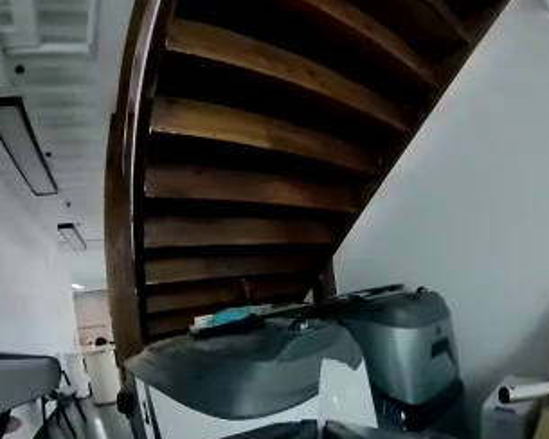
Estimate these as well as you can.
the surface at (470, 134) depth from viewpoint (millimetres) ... 1086
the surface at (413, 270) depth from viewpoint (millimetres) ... 1299
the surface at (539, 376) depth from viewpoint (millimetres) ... 685
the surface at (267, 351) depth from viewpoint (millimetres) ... 455
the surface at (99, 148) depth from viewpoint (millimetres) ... 2204
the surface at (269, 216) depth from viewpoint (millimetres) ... 1565
